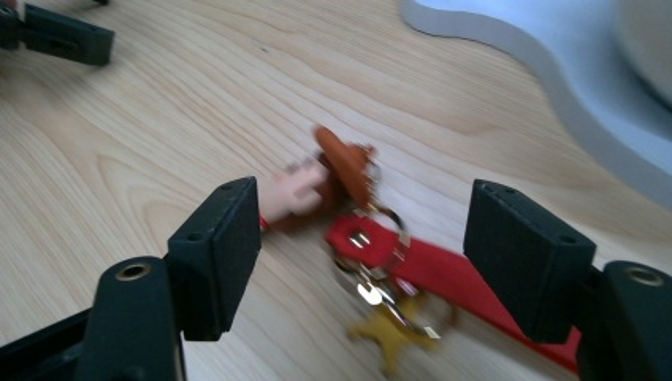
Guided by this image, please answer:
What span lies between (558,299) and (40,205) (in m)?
0.211

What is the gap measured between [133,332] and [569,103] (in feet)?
0.583

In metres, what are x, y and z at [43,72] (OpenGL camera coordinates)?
(-0.185, 0.075, -0.217)

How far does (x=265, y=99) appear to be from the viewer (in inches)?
7.27

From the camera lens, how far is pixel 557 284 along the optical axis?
6.8cm

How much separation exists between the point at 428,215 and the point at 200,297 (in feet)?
0.325

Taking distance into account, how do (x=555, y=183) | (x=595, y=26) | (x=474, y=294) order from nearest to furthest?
(x=474, y=294) < (x=555, y=183) < (x=595, y=26)

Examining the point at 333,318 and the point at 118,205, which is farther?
the point at 118,205

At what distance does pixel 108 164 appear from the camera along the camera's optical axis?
0.568 ft

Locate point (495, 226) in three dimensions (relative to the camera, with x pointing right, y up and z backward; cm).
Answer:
(4.0, -0.9, -8.6)

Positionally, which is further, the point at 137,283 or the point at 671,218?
the point at 671,218

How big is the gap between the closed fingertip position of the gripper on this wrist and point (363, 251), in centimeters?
2.3

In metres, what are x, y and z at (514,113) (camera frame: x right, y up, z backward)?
(0.085, 0.036, -0.163)

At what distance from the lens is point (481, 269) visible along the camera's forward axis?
0.301 feet

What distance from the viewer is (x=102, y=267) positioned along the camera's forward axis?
14.5 cm

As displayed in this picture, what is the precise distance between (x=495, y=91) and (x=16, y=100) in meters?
0.273

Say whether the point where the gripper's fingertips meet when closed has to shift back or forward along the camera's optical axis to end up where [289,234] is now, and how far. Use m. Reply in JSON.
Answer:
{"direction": "forward", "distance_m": 0.032}

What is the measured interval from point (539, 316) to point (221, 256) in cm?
6.6

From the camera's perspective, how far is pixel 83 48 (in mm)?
197

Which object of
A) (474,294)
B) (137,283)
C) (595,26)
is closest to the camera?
(137,283)

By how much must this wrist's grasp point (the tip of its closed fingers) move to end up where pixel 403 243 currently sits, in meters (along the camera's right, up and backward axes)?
(0.016, -0.013, -0.014)

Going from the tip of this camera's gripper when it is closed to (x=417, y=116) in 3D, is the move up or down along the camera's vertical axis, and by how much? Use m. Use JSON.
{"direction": "up", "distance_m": 0.042}

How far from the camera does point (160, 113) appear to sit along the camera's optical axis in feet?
0.615

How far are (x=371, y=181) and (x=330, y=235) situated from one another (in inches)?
1.17

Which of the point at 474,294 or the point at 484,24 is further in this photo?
the point at 484,24

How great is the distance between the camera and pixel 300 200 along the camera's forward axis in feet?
0.411

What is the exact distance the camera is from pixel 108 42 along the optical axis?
20.4 cm
